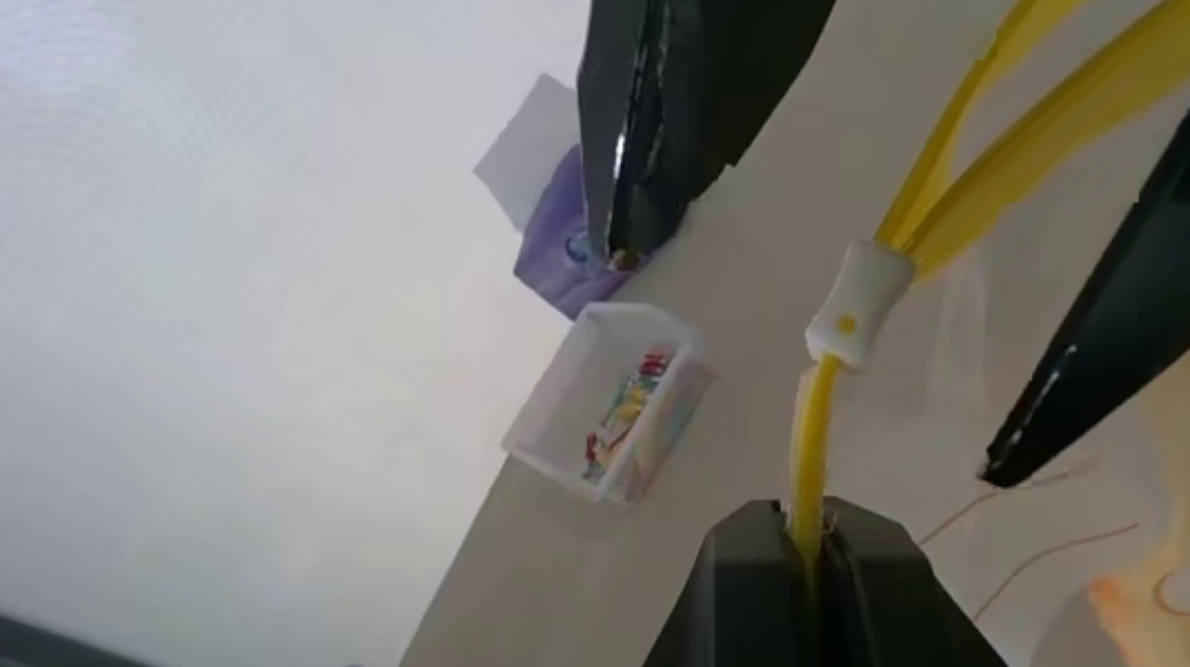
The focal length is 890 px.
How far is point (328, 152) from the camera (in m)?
0.745
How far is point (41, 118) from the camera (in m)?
0.664
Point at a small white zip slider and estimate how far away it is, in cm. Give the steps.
Pixel: (873, 279)
Edge pixels: (834, 355), (888, 247)
Size in pixels = sqrt((888 - 834)^2 + (355 - 247)^2) = 121 px
True size: about 1.1 cm
Distance = focal length * true size / size in pixels = 890 * 1.1 / 121 = 8.1 cm
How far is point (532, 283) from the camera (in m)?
0.666
